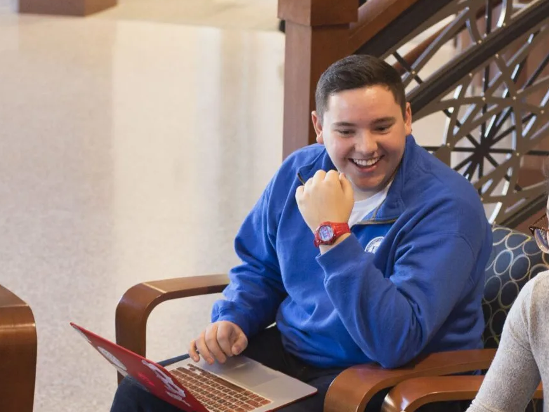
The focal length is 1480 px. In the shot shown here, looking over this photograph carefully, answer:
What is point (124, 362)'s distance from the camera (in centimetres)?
270

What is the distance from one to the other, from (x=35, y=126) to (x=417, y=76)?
3.64 meters

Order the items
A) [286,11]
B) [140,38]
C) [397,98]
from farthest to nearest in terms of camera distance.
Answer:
[140,38] → [286,11] → [397,98]

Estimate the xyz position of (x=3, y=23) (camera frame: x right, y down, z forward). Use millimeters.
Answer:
(-1788, -1202, 9767)

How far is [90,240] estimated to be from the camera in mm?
5334

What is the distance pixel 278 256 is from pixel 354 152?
11.9 inches

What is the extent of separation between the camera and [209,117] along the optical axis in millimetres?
7306

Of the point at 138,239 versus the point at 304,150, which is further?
the point at 138,239

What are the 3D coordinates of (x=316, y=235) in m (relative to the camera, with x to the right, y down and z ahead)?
(0.08, 0.05, 2.70)

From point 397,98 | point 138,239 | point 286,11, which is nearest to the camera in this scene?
point 397,98

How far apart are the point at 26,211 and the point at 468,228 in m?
3.16

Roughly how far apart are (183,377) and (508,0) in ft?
4.76

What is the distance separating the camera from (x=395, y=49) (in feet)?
12.3

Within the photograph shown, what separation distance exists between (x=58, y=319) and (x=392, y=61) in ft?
5.47

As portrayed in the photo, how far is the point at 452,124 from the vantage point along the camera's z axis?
12.3 ft

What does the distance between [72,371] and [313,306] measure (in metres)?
1.44

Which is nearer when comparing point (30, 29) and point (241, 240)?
point (241, 240)

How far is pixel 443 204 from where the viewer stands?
2811 mm

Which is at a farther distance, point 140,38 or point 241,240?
point 140,38

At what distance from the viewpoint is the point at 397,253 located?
9.31 feet

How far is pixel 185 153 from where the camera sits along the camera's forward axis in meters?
6.63

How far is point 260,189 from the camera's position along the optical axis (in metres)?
6.03

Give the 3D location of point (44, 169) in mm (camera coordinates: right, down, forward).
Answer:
(-982, -158, 6311)
